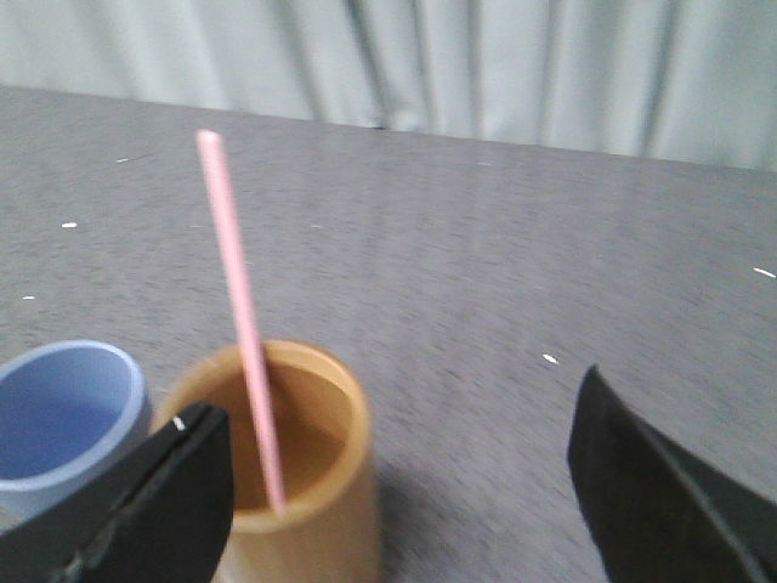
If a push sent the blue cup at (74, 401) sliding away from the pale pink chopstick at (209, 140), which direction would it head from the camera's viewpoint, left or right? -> left
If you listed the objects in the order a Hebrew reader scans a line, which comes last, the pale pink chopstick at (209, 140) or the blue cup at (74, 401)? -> the blue cup
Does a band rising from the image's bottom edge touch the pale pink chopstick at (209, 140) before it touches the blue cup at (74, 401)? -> no
